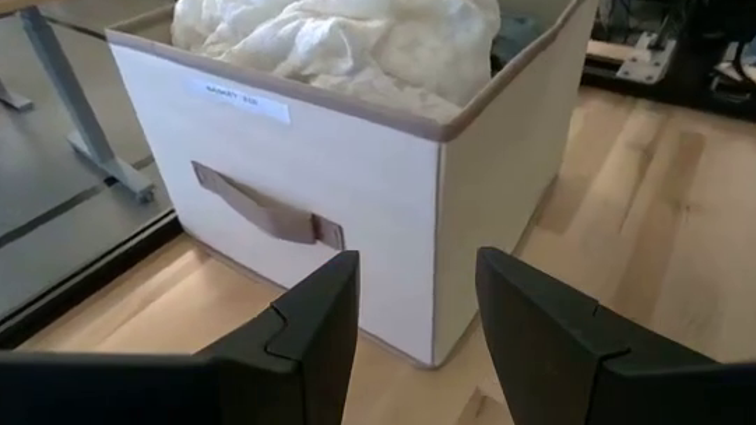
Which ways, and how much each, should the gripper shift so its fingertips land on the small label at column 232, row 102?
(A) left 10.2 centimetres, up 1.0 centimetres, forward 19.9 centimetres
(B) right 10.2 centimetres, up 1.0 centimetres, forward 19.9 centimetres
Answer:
A
